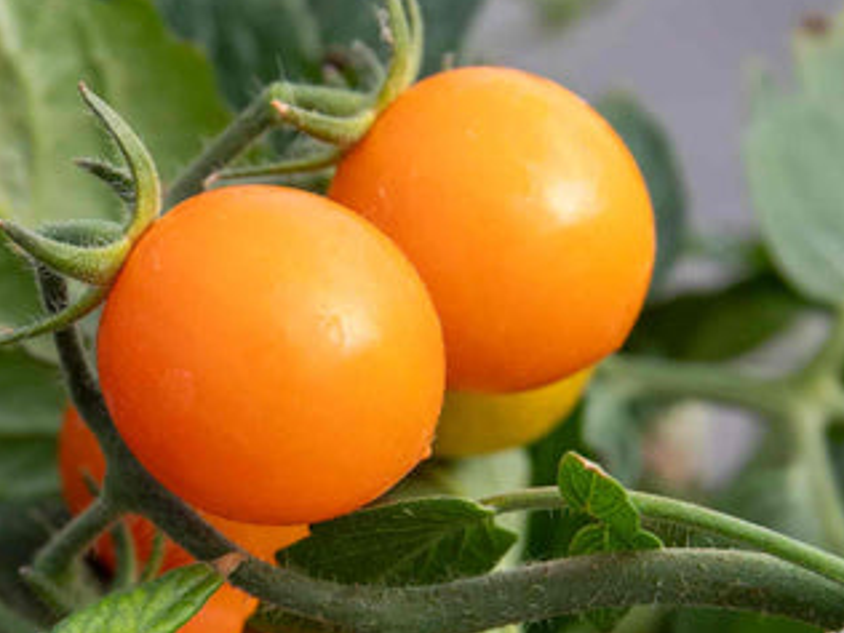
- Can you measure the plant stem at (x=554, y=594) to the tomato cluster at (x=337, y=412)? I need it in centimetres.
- I'd say 2.5 centimetres.
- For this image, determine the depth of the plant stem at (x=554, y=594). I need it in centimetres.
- 19.2 centimetres or so.
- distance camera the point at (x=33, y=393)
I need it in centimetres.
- Estimated at 28.1 centimetres.
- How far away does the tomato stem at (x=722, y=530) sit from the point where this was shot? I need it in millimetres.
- It's about 189 millimetres away.
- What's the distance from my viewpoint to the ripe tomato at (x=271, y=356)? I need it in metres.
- The depth is 0.181 metres.
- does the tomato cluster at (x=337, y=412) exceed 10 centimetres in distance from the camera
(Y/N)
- Y
